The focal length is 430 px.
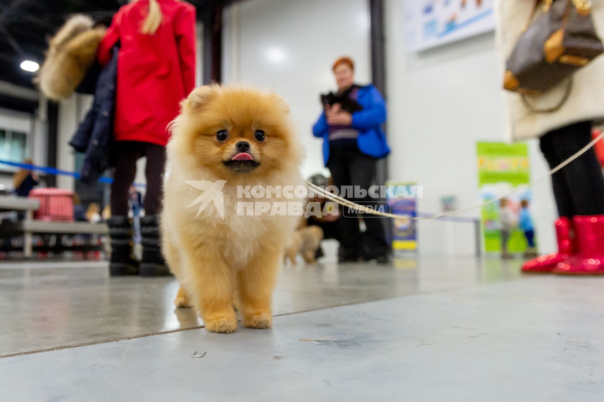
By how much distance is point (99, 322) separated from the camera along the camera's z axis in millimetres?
1261

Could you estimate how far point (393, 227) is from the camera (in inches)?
279

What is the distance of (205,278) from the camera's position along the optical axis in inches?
47.9

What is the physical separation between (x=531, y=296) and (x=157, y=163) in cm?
208

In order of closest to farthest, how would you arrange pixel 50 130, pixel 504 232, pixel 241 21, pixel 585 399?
pixel 585 399 < pixel 504 232 < pixel 241 21 < pixel 50 130

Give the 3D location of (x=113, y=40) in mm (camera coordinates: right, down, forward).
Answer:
(-1155, -981, 2625)

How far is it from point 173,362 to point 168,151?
2.38 ft

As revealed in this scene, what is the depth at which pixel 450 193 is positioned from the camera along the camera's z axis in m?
7.32

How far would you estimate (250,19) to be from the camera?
1017 centimetres

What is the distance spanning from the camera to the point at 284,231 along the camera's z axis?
4.28 feet

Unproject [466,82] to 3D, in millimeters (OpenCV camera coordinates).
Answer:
(2757, -1988, 7176)

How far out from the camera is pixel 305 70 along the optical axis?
9.14 m

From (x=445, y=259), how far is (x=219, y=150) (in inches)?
187

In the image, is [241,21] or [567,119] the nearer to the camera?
[567,119]

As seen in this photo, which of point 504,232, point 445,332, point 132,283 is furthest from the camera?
point 504,232

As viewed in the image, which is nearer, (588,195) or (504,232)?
(588,195)

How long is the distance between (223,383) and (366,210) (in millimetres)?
1159

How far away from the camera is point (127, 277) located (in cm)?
268

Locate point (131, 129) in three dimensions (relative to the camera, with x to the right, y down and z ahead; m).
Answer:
(-0.98, -0.41, 2.46)

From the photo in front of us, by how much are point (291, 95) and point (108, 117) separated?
7142mm

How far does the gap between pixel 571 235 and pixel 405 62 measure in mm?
5829

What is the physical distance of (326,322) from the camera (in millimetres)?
1275

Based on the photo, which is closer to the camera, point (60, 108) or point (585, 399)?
point (585, 399)
